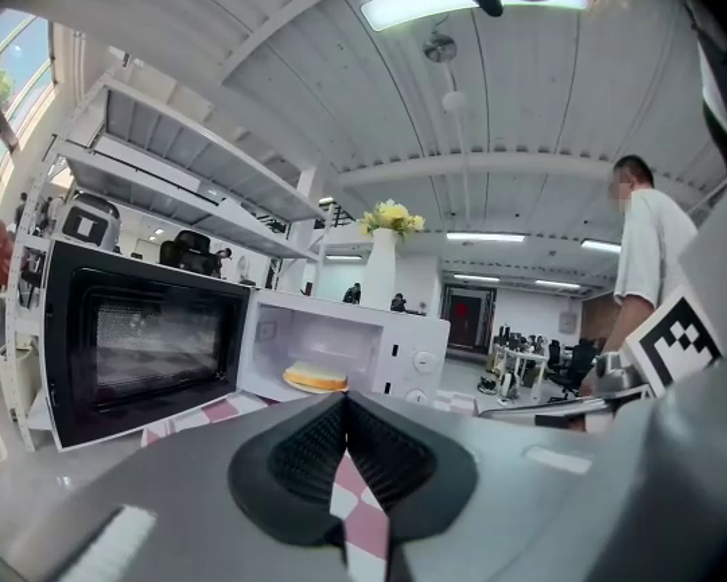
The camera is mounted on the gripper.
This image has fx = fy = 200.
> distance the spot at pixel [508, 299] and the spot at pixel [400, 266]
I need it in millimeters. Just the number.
3176
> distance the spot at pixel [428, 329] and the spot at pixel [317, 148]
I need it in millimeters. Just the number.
2702
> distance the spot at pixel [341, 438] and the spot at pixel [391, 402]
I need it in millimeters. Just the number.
34
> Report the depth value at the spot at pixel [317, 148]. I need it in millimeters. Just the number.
2200
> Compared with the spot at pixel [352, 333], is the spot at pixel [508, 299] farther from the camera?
yes
